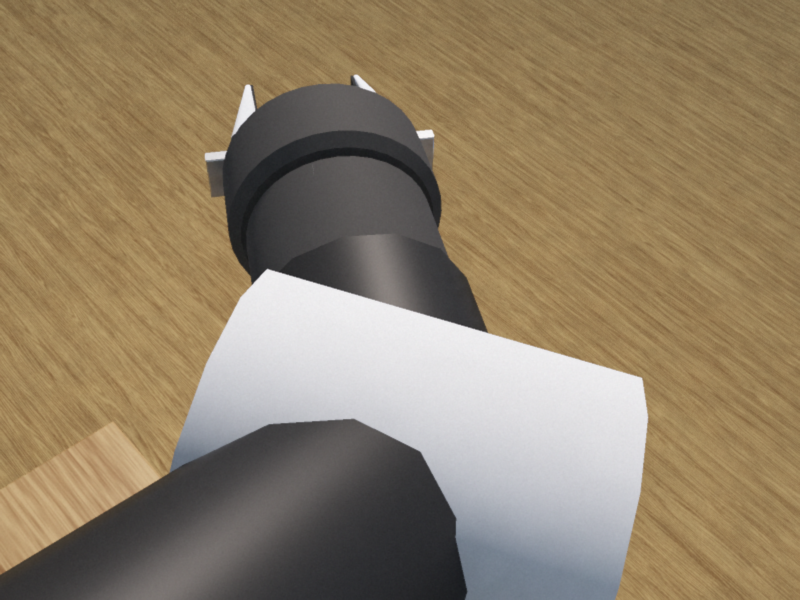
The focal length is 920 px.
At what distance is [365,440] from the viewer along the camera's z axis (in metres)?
0.217

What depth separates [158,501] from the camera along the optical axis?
0.616 ft

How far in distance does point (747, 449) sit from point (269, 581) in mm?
1756

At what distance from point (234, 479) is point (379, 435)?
0.130 ft

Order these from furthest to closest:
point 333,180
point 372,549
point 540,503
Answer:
1. point 333,180
2. point 540,503
3. point 372,549

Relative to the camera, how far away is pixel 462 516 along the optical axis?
0.709 feet

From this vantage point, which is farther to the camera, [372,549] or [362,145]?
[362,145]

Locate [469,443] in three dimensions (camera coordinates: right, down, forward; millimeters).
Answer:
(17, 35, 221)

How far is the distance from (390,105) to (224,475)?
7.87 inches

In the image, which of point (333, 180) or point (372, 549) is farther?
point (333, 180)

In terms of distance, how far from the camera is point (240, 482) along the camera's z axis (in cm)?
19.4

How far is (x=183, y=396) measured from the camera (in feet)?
5.505

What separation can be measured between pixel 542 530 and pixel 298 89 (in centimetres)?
20.3

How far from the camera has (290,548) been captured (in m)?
0.181

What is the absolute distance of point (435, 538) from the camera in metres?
0.208

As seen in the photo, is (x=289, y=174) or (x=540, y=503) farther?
(x=289, y=174)

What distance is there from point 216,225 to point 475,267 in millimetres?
566

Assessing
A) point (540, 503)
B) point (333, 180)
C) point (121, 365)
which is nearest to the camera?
point (540, 503)

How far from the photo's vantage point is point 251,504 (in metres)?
0.187

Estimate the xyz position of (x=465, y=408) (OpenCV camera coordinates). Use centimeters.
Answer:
(1.6, 2.7, 22.7)

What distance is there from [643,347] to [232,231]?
166.4 centimetres

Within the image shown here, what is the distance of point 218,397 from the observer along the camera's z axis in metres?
0.224

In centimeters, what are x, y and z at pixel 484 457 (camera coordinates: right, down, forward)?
(2.0, 3.8, 22.0)
